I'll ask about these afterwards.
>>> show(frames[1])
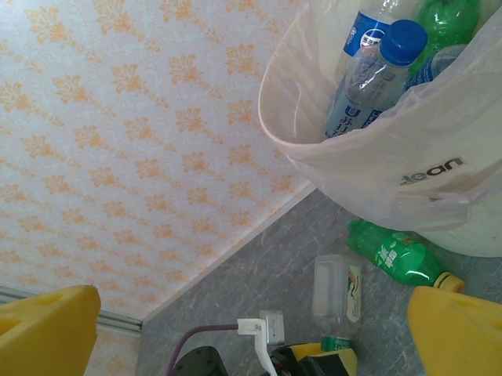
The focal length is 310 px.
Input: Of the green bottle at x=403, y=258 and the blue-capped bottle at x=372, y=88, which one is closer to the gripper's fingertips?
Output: the blue-capped bottle
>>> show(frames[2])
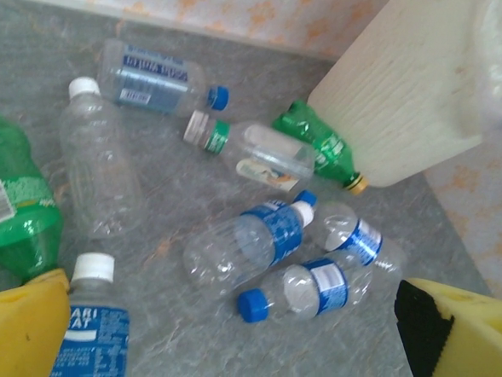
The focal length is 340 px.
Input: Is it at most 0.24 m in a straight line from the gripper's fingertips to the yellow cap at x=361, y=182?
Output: no
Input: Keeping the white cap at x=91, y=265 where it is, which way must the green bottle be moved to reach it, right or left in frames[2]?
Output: left
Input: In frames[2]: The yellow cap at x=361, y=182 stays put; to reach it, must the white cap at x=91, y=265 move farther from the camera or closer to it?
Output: farther
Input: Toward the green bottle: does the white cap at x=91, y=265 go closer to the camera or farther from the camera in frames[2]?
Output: farther
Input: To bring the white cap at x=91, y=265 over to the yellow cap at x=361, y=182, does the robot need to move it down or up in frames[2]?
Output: up
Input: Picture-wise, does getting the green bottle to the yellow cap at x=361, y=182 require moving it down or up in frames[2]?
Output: down
